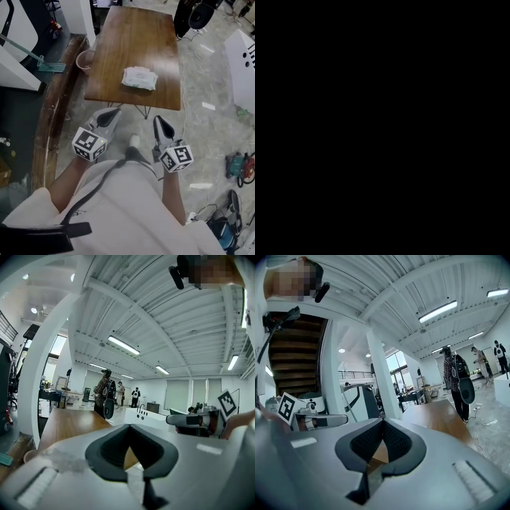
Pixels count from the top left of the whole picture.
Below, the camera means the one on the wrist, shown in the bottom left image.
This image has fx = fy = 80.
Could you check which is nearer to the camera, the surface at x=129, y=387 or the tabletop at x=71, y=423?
The tabletop at x=71, y=423 is nearer the lens.
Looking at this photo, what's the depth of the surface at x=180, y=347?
Approximately 2.22m.
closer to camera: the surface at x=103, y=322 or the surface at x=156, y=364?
The surface at x=103, y=322 is closer to the camera.
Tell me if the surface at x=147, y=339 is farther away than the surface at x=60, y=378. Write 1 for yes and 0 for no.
0
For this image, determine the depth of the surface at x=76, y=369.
Maybe 5.03m.
